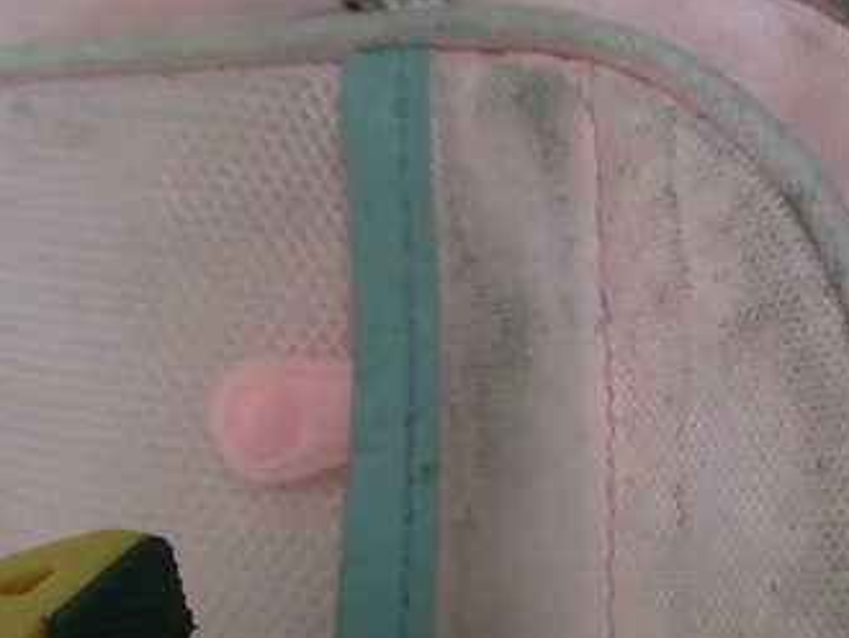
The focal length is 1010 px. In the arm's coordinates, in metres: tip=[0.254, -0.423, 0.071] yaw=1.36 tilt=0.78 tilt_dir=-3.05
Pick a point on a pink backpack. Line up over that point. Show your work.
Pink backpack: at (554, 194)
Where the gripper would land: (587, 574)
Error right in the picture ≈ -0.003 m
Error up in the picture ≈ 0.036 m
Picture right, in the arm's axes = (cos(yaw), sin(yaw)) = (cos(1.36), sin(1.36)) = (0.209, 0.978)
Picture up, in the arm's axes = (-sin(yaw), cos(yaw)) = (-0.978, 0.209)
Move = error right × picture right + error up × picture up = -0.003 × (0.209, 0.978) + 0.036 × (-0.978, 0.209) = (-0.036, 0.005) m
New position = tip + move = (0.254, -0.423) + (-0.036, 0.005) = (0.218, -0.418) m
Distance to move = √((-0.036)² + 0.005²) = 0.036 m
Already lined up (within 0.02 m)? 0.036 ≥ 0.02, so no
